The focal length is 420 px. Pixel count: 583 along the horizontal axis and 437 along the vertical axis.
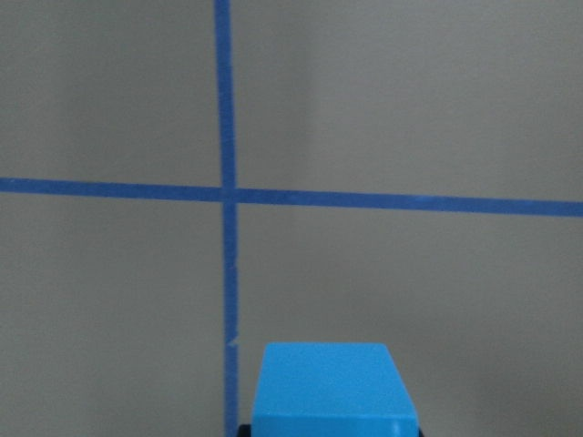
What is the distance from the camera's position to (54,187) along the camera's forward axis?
0.29m

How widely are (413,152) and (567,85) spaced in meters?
0.10

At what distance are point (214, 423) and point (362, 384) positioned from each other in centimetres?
21.7

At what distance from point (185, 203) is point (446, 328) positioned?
0.648 ft

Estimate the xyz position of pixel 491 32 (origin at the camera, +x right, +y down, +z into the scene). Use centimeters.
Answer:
(12.2, -11.3, 25.6)

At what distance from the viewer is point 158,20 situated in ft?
0.87

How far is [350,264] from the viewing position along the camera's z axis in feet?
0.93

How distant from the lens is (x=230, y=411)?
12.10 inches

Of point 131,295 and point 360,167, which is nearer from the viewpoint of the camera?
point 360,167

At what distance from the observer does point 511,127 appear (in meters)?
0.26

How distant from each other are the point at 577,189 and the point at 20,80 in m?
0.37

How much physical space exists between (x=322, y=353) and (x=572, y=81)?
0.23 metres

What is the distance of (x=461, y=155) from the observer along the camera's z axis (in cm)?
26.8

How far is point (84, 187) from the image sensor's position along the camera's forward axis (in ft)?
0.94

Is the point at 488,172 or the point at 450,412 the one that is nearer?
the point at 488,172

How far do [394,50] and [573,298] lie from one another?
0.20 metres

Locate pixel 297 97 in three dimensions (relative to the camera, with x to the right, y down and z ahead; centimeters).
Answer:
(0.4, -7.6, 26.8)

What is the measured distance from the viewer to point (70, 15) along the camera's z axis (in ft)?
0.88

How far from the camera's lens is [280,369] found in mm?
142

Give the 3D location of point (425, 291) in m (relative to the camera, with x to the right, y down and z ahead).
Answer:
(0.091, 0.051, 0.284)
